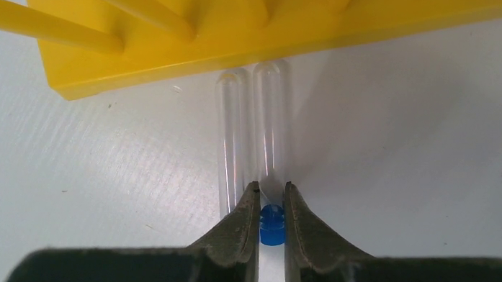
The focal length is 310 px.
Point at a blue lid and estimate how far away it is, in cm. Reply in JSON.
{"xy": [271, 215], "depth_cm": 13.8}
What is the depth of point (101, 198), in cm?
15.8
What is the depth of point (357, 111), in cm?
14.2
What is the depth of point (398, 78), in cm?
13.9
